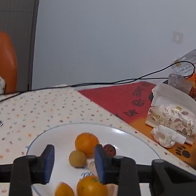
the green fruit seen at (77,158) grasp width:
2.8 cm
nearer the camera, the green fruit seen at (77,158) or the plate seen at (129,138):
the green fruit
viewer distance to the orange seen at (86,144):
29.2 cm
